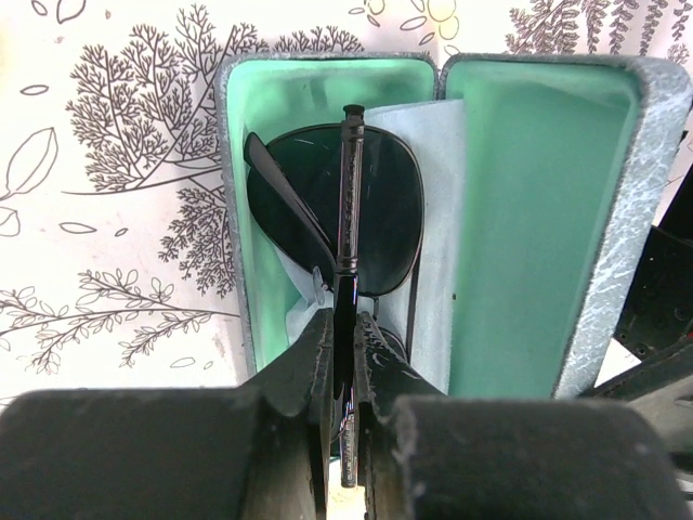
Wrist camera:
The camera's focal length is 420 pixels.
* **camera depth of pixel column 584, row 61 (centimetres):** 9
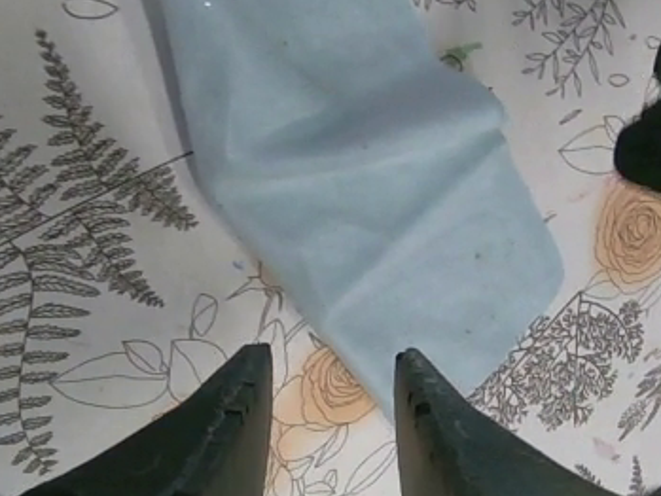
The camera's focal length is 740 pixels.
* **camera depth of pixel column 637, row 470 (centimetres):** 26
